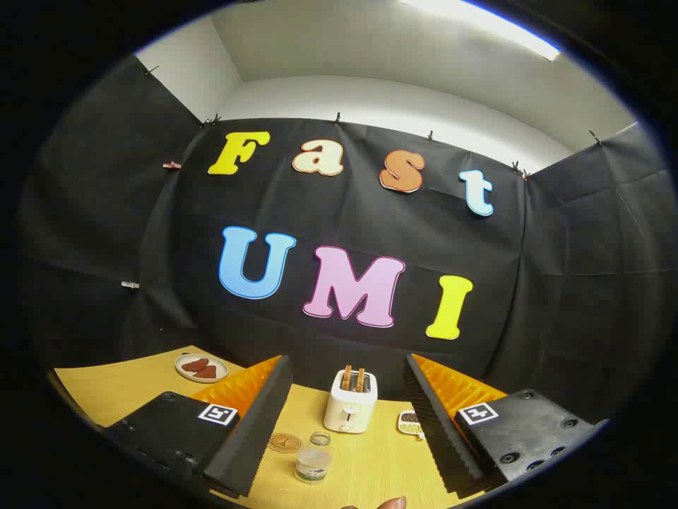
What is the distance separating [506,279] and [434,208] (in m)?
0.49

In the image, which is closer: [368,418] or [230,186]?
[368,418]

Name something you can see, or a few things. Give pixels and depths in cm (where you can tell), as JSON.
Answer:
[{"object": "plate", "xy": [200, 368], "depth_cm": 62.5}, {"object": "small clear cup", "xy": [320, 438]}, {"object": "white toaster", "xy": [351, 403], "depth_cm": 43.8}, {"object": "yellow wooden table", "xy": [381, 462]}, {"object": "small patterned mat", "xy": [285, 443]}]

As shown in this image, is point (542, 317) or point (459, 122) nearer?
point (542, 317)

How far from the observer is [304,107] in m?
1.13

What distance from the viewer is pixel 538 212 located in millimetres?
844

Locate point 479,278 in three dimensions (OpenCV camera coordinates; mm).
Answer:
(584, 109, 838)

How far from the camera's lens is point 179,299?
894mm

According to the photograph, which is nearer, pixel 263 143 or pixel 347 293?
pixel 347 293

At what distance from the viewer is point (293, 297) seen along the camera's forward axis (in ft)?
2.80

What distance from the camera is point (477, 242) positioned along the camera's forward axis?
0.87 meters

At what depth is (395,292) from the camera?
840mm

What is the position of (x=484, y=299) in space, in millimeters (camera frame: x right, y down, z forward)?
(605, 211, 816)

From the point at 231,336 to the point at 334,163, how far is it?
97.0cm

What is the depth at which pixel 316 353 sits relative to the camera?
803mm

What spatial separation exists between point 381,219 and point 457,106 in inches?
46.31

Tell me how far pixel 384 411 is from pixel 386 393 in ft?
0.54

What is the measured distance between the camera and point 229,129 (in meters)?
1.09
